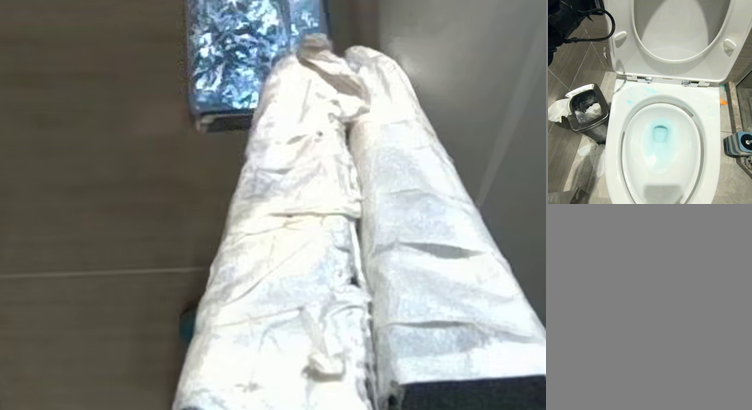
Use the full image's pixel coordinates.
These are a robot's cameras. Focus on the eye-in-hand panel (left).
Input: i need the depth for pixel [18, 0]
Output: about 425 mm
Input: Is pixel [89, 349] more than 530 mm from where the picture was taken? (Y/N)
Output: Y
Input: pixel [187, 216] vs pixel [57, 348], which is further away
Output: pixel [57, 348]
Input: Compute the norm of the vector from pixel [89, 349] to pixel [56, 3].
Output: about 366 mm
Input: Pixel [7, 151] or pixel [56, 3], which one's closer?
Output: pixel [56, 3]
